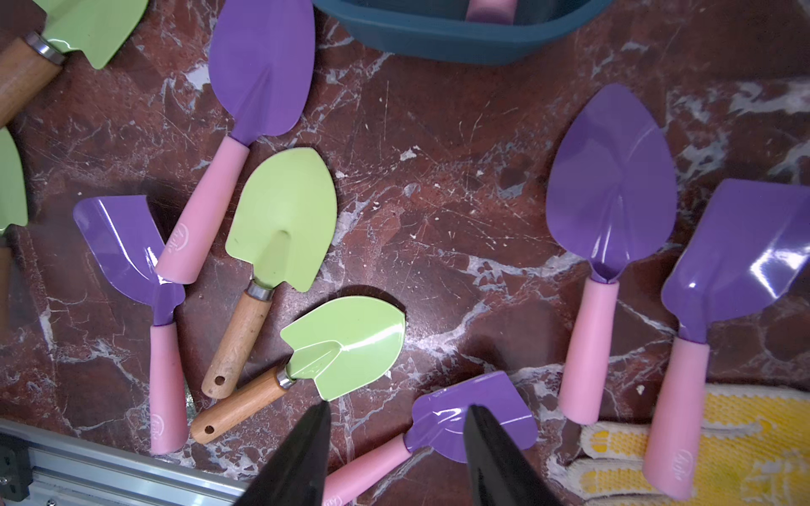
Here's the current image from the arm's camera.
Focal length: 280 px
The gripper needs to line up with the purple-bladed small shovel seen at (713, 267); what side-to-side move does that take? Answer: 20.3 cm right
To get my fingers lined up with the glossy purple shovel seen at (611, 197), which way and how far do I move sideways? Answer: 12.9 cm right
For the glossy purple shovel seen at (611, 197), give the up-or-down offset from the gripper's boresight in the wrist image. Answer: 4.0 cm up
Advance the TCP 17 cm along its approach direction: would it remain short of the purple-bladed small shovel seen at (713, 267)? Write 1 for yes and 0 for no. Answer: 0
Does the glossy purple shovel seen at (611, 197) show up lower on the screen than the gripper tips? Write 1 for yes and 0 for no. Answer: 0
